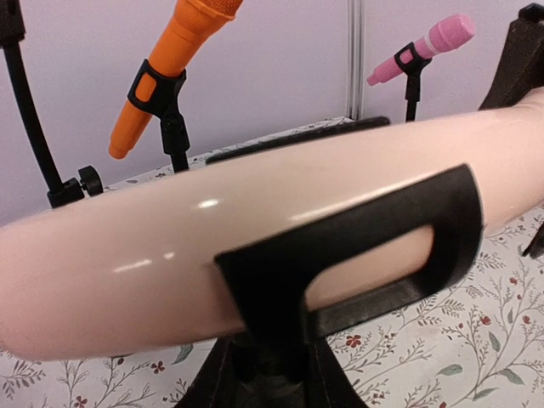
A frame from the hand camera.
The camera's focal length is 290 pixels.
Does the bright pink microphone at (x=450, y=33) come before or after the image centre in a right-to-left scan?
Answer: before
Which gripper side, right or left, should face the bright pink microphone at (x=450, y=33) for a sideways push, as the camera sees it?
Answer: right
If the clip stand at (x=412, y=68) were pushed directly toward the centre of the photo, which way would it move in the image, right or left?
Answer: left
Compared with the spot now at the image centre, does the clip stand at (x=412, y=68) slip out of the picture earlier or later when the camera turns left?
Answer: earlier
